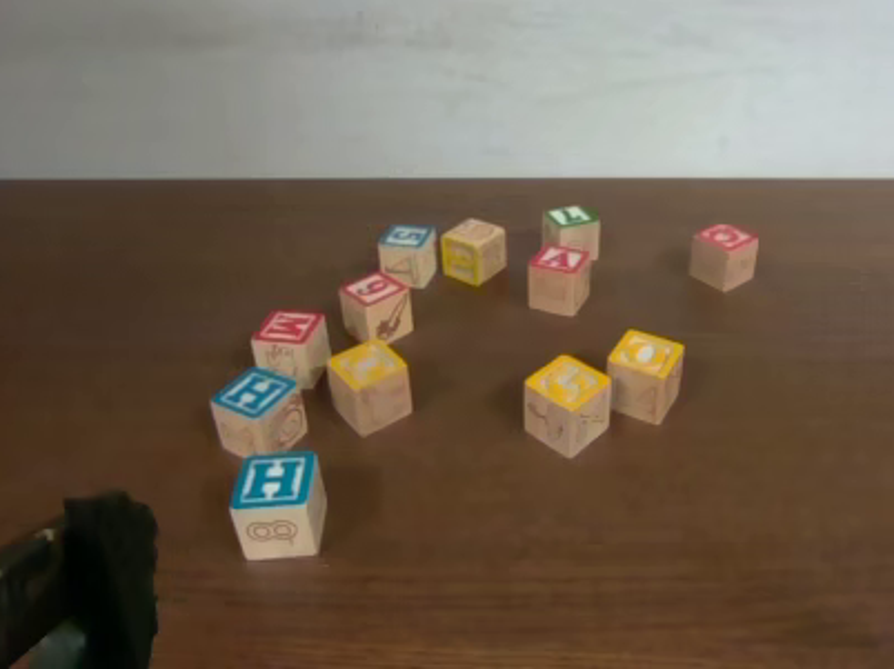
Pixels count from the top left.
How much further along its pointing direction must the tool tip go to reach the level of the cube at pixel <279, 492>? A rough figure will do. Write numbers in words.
Fourteen centimetres
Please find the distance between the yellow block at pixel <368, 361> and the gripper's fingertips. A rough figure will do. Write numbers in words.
Twenty-seven centimetres
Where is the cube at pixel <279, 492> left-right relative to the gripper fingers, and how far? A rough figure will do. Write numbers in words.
Left by nine centimetres
